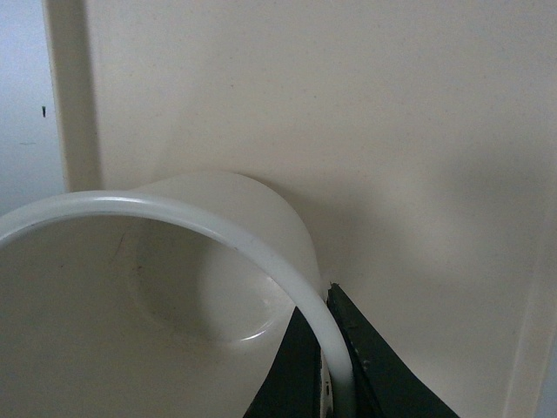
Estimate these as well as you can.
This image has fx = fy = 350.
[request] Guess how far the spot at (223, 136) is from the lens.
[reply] 148 mm
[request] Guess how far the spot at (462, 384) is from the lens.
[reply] 178 mm
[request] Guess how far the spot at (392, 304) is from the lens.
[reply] 167 mm
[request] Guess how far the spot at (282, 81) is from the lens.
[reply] 144 mm
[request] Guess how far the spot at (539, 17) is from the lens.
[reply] 142 mm
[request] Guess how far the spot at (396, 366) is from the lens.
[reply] 67 mm
